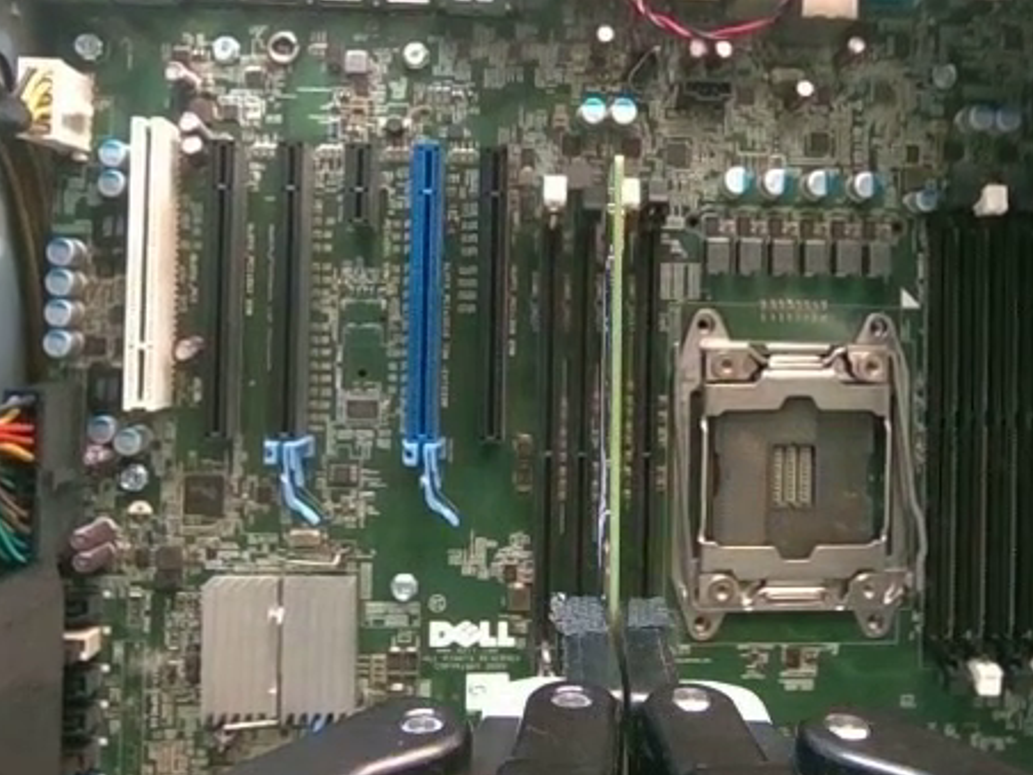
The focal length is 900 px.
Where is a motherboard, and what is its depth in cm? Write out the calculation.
Pixel: (465, 325)
Edge pixels: (88, 393), (1023, 372)
Size in the image = √((1023 - 88)² + (393 - 372)²) = 935 px
Actual size ≈ 29.2 cm
Depth = focal length × actual size / size in the image = 900 × 29.2 / 935 = 28.1 cm
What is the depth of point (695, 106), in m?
0.286
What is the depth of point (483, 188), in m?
0.278
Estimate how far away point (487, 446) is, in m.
0.280
